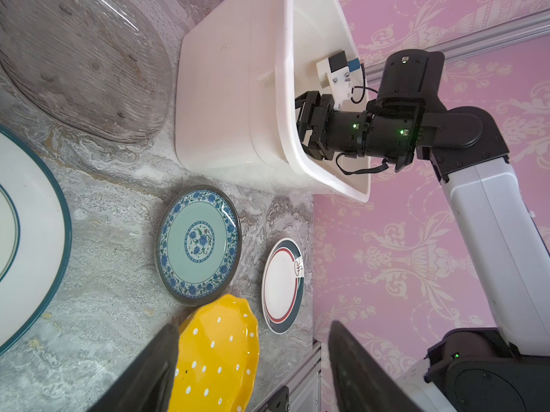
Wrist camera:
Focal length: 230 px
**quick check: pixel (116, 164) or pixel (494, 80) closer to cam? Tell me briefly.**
Pixel (116, 164) is nearer.

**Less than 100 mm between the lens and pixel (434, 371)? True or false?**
False.

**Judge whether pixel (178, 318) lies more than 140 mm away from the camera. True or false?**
True.

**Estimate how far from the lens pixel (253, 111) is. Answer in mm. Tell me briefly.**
Depth: 208 mm.

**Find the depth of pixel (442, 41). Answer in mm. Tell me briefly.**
593 mm from the camera.

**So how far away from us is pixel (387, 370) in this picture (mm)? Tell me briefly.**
Depth: 624 mm.

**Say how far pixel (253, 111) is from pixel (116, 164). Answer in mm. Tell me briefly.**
Around 155 mm.

